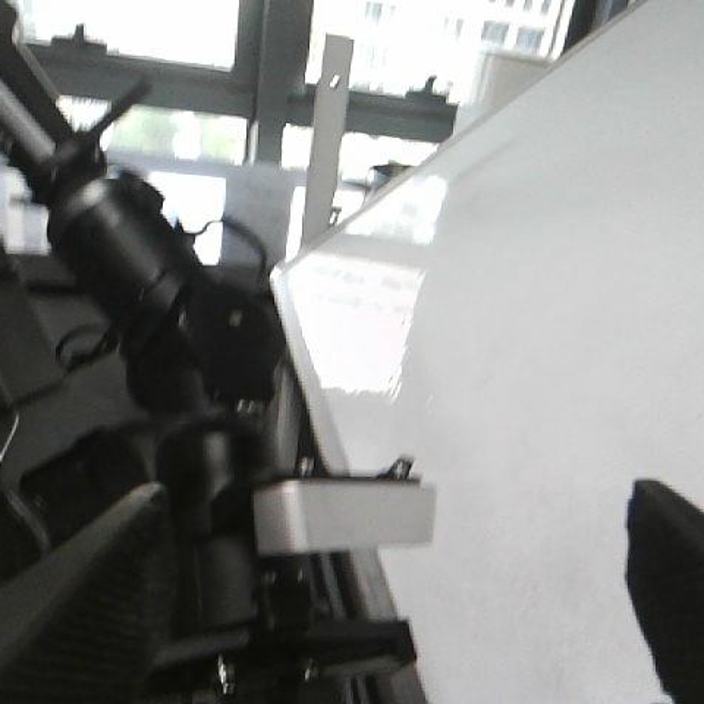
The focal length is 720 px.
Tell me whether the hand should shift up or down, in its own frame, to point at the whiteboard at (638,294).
Move down.
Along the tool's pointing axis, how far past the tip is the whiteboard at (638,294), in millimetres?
Approx. 387mm.
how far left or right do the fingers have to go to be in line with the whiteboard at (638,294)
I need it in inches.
For the whiteboard at (638,294): 6.6in to the right.
